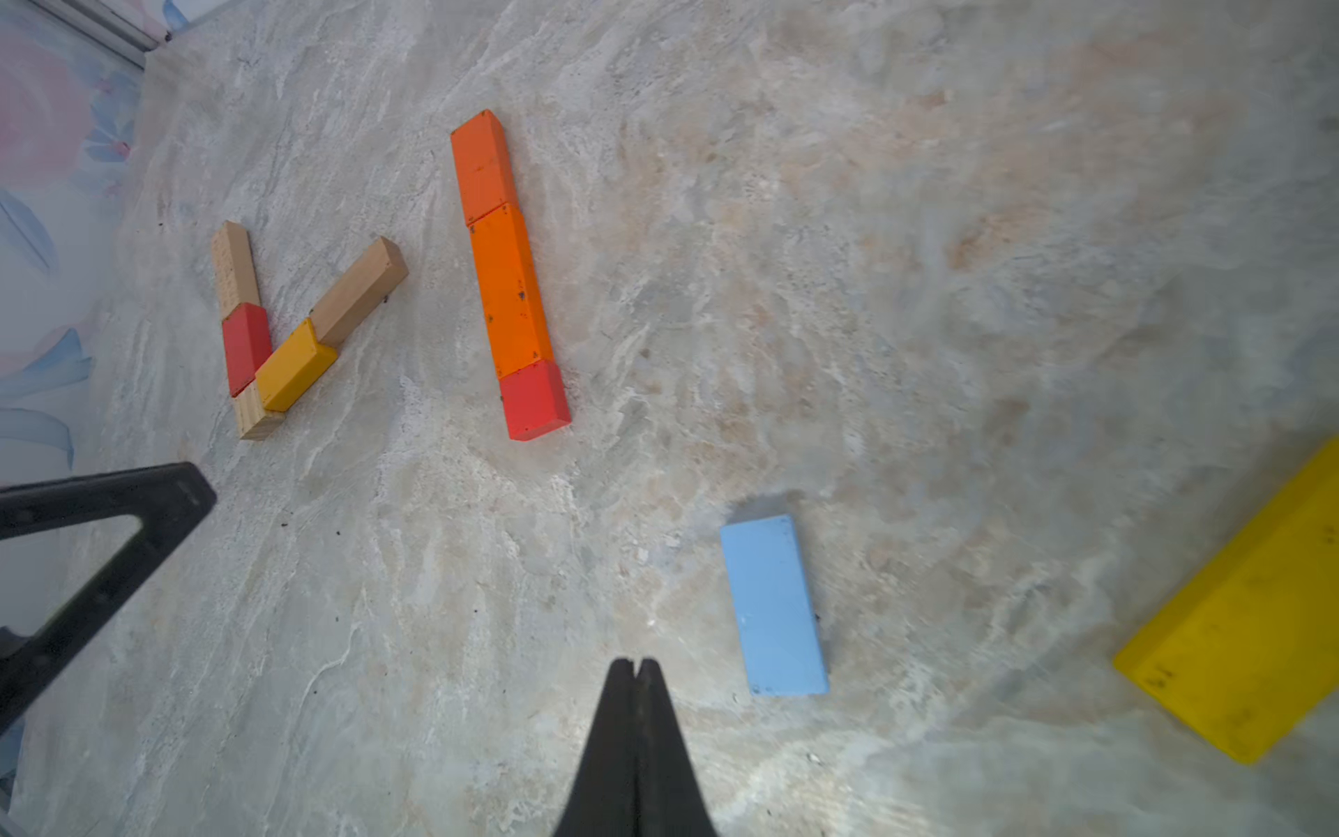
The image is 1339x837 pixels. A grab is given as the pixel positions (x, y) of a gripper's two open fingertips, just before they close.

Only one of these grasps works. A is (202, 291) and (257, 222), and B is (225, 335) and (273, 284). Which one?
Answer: B

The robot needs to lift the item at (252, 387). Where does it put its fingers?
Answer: [[224, 368], [283, 295]]

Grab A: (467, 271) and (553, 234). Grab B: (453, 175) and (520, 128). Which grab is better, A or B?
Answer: A

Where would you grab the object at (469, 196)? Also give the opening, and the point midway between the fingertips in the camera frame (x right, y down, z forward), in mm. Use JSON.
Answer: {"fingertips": [[476, 291], [550, 248]], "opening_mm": 52, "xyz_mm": [-72, -78, 265]}

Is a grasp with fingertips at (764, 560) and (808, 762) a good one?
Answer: No

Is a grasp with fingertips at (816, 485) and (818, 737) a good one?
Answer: No

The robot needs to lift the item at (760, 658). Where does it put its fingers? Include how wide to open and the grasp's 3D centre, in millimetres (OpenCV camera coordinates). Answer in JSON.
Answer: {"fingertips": [[714, 605], [841, 590]], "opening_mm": 51, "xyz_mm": [55, 68, 191]}

